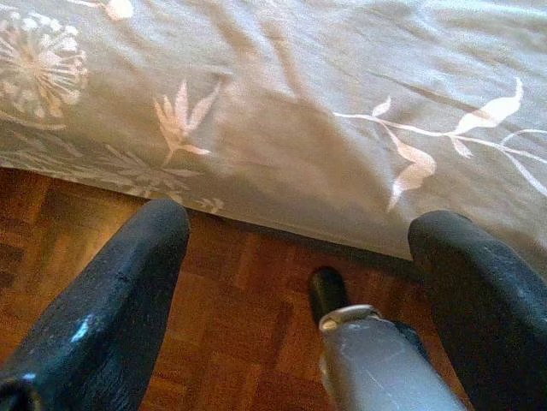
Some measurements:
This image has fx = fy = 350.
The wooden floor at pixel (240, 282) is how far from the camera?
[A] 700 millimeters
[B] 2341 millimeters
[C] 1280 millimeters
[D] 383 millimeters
A

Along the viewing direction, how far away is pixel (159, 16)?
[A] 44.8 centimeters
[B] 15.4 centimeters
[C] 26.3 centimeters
C

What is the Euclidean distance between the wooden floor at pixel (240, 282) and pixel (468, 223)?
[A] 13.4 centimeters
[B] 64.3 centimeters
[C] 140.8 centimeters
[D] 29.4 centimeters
B

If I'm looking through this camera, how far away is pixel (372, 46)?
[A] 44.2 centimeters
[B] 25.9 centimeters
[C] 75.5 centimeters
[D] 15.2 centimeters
B

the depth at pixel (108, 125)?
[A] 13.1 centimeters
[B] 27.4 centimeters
B

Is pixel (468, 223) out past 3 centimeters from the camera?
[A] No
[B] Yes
B

